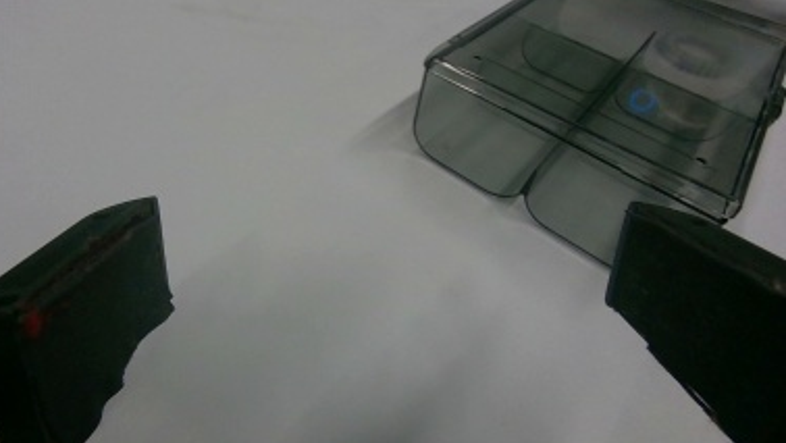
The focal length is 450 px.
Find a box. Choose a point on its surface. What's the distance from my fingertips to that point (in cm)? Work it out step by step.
Where the fingertips would meet: pixel (383, 230), depth ≈ 11.4 cm
Box: pixel (599, 100), depth ≈ 25.4 cm
Forward = object depth − fingertip depth = 25.4 − 11.4 = 14.0 cm
Right of the fingertips ≈ 13.5 cm
Down from the fingertips ≈ -6.4 cm
Distance = √(forward² + right² + down²) = √(14.0² + 13.5² + (-6.4)²) = 20.5 cm
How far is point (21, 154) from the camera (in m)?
0.202
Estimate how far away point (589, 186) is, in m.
0.172
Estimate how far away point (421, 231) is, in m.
0.193
